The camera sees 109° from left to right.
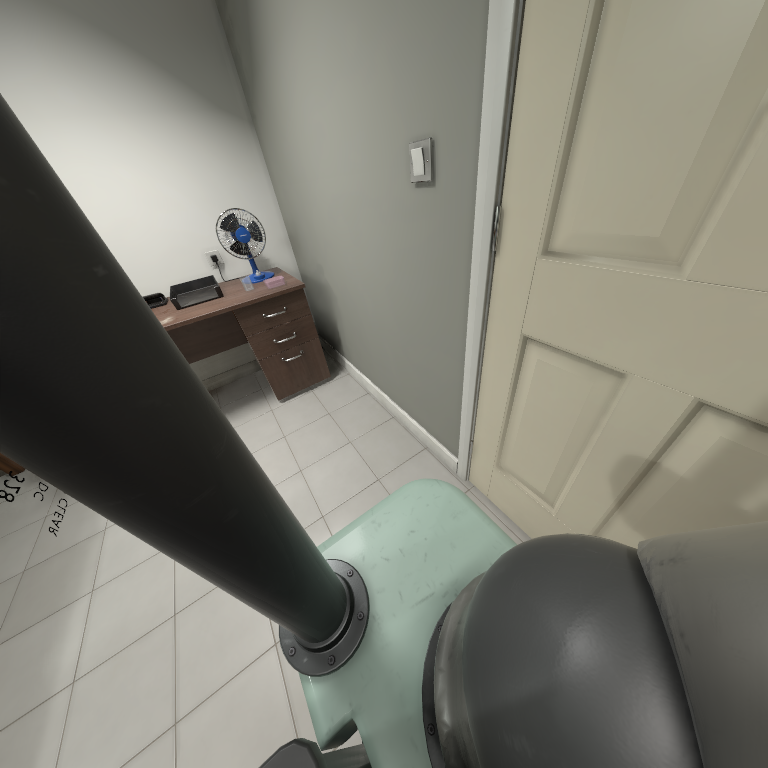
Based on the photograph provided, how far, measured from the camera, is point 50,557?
4.082 ft

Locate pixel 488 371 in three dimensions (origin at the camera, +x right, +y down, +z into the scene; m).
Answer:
(0.328, -0.039, 0.848)

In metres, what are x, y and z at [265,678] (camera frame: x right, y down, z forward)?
(-0.371, 0.922, 0.846)

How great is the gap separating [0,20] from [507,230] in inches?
84.71

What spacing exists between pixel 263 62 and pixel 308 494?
1.965 meters

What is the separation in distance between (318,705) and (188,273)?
217.9cm

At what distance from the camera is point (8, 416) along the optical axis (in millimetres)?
64

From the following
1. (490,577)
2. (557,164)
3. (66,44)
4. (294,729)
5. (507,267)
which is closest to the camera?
(490,577)

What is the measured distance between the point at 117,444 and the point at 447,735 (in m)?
0.220

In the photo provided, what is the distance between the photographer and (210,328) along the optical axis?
181.8 cm

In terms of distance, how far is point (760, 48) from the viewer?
0.295 m

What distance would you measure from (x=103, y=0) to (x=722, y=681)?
241.7cm

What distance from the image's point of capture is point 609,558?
0.106 meters

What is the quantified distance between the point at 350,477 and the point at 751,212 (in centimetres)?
139.0

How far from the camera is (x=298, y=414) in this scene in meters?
1.792

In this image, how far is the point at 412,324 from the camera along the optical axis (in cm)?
109.1

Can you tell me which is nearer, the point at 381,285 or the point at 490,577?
the point at 490,577

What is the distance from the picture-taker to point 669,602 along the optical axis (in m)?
0.080

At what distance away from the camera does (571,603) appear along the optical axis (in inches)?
3.72

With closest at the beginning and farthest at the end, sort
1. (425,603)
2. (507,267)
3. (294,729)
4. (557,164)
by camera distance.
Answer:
(425,603), (557,164), (507,267), (294,729)

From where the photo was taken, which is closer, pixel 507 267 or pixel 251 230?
pixel 507 267

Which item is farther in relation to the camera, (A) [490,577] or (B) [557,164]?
(B) [557,164]

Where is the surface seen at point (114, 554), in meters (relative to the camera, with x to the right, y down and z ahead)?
(-1.213, 0.767, 1.215)
